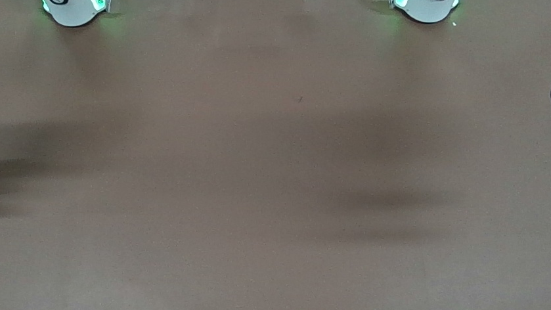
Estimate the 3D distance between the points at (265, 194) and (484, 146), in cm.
59.3
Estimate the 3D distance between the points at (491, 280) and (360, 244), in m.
0.311
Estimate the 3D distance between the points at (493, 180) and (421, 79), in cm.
32.8
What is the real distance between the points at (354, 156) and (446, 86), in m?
0.346
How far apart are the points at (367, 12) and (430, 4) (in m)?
0.175
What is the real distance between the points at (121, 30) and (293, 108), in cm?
56.8
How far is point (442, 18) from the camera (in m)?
1.263
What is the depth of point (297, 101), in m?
1.193
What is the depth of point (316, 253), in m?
1.047
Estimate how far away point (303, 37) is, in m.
1.261
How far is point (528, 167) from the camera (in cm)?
111.9
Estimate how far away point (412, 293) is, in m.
1.011
